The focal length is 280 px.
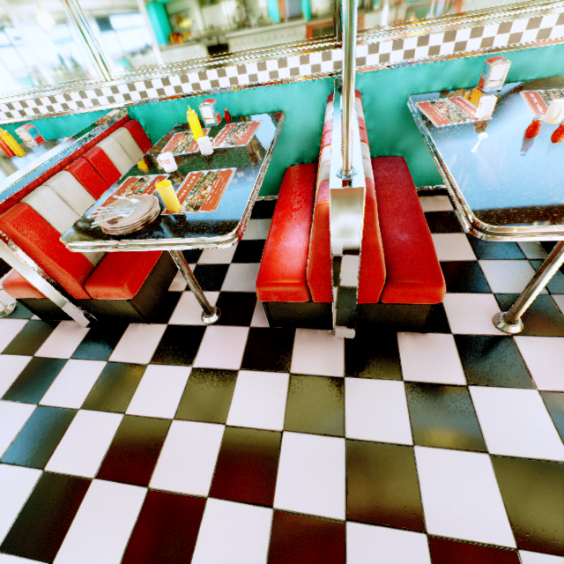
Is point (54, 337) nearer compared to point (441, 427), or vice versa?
point (441, 427)

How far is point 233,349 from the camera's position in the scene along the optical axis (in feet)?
6.38

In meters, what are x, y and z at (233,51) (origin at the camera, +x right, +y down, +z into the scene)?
(-0.37, -1.79, 2.19)

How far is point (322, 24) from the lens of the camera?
79.0 inches

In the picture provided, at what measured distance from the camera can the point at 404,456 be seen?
1389 mm

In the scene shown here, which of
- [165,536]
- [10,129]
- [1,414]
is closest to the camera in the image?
[165,536]

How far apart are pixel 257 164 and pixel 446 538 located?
2076mm

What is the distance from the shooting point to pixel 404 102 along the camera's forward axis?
88.8 inches

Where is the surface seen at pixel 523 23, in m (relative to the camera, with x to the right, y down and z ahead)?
(1.58, -1.69, 1.84)

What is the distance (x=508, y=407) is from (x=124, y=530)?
6.59 ft

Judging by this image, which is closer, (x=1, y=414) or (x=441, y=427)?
(x=441, y=427)

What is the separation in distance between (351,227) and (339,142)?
48cm

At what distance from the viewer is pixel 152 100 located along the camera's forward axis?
248 cm

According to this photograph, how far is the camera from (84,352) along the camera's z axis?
2.12 m

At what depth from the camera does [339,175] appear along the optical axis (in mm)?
1146

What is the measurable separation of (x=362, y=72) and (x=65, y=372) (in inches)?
123

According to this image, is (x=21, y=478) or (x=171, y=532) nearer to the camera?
(x=171, y=532)

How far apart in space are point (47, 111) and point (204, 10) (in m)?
1.84

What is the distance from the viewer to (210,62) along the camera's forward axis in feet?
7.36

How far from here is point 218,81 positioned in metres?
2.32

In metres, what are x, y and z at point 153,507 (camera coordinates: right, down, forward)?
(-0.64, 1.12, 1.40)

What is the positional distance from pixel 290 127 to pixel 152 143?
4.53 feet

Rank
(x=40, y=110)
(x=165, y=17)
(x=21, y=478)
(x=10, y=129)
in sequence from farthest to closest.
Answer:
1. (x=10, y=129)
2. (x=40, y=110)
3. (x=165, y=17)
4. (x=21, y=478)
